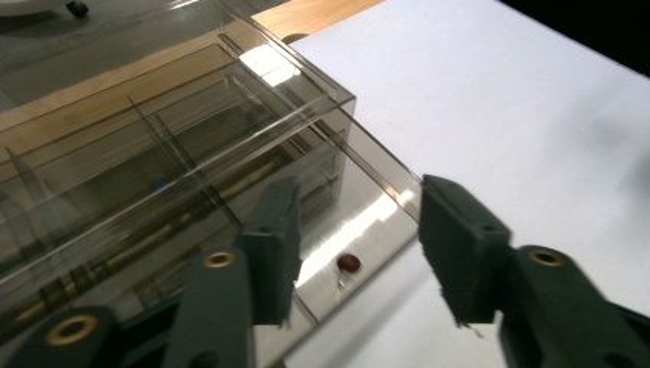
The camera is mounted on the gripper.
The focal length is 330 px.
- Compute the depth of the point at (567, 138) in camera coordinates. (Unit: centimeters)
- 30.5 centimeters
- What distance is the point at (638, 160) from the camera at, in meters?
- 0.296 meters
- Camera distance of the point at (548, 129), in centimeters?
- 31.0 centimeters
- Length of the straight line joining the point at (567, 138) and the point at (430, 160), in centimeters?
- 14.0 centimeters
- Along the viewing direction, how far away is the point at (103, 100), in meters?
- 0.216 meters
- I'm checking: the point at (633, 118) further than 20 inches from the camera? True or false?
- False
